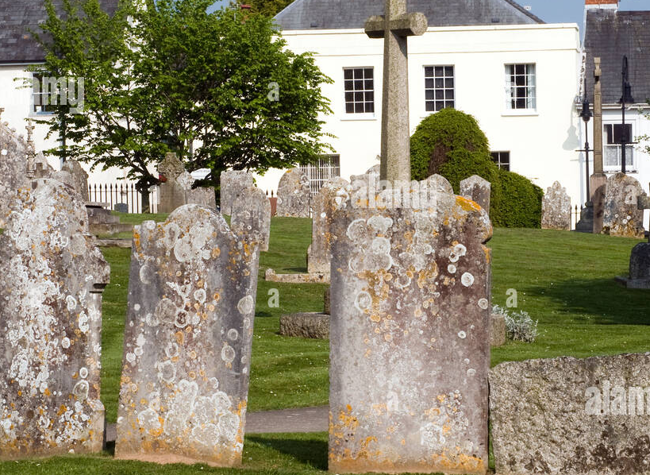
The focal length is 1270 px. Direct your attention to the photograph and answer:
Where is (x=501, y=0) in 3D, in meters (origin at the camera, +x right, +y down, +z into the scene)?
(6.74, -9.07, 48.46)

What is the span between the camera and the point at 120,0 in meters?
46.2

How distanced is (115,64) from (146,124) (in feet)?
15.2

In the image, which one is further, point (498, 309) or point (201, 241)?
point (498, 309)

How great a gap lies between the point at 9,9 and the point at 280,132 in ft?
58.4

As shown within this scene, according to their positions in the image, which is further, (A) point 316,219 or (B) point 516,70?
(B) point 516,70

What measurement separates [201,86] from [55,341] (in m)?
29.5

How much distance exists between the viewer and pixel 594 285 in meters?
25.2

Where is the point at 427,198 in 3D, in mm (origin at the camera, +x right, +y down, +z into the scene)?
(743, -285, 9230)

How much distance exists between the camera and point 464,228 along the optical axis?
29.7 feet

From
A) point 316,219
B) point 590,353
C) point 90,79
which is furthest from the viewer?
point 90,79

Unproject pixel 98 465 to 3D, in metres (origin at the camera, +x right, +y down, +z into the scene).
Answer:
(-1.69, 1.70, 9.64)

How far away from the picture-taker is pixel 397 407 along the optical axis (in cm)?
920

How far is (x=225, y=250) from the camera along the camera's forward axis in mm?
9585

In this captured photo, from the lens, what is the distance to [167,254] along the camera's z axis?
382 inches

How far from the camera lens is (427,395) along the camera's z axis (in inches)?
359

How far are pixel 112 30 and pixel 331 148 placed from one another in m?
7.74

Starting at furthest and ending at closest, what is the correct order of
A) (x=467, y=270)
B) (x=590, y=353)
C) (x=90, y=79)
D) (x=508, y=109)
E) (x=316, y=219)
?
(x=508, y=109) > (x=90, y=79) > (x=316, y=219) > (x=590, y=353) > (x=467, y=270)

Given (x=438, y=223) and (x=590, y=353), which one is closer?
(x=438, y=223)

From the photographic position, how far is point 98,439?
10139 mm

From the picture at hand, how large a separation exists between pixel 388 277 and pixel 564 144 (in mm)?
39037

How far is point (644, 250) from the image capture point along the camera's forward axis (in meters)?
24.8

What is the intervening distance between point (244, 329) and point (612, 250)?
2350 centimetres
